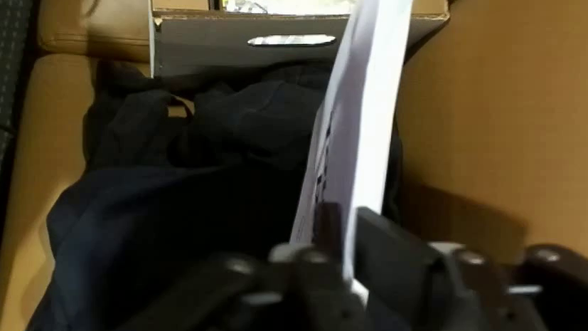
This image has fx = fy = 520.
> Can you tell if point (73, 218) is more than 30 cm away from the camera? True or false?
true
> If you measured straight from point (385, 121) to point (158, 324) with a ruler, what would you get?
10.4 cm
> How far off is point (146, 90) from point (426, 246)?
59.9 cm
> For my depth test, please say which of point (77, 72) and point (158, 324) is the farther object.
point (77, 72)
> Camera distance of point (385, 121)?
17.3 cm
> Checking: how far is point (73, 218) from point (77, 72)?
28.5 cm
> Which is at a greater distance from the camera, point (444, 191) or point (146, 90)?
point (146, 90)
